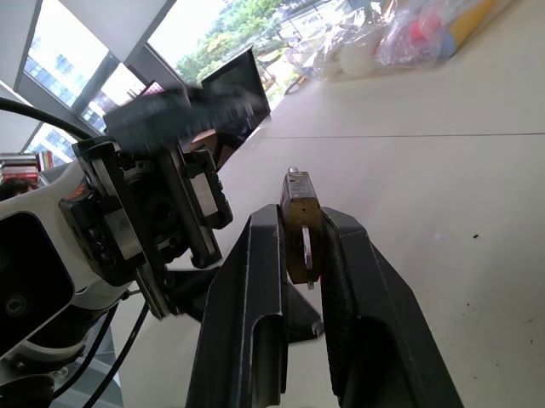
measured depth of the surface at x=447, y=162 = 27.1 cm
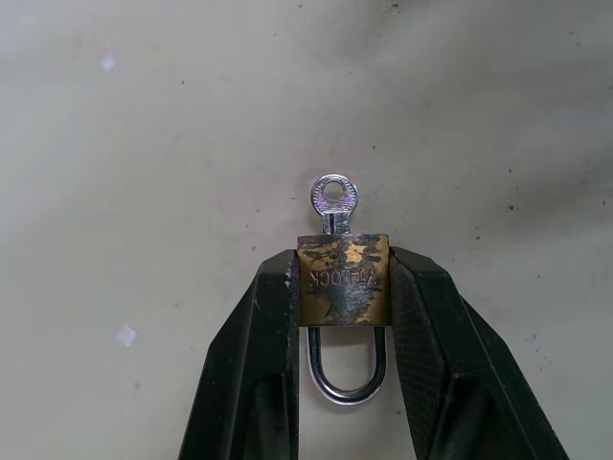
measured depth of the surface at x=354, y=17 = 11.8 cm
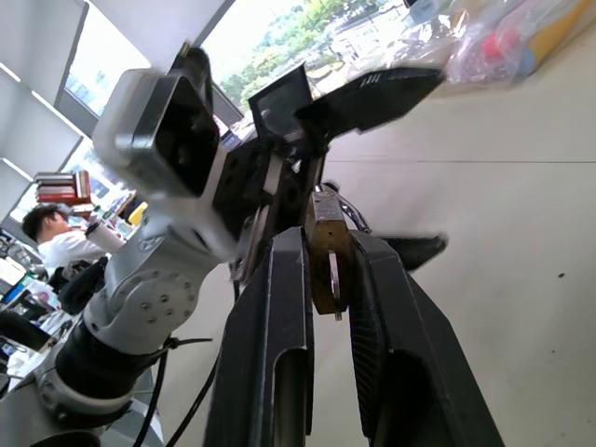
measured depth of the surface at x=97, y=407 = 25.0 cm
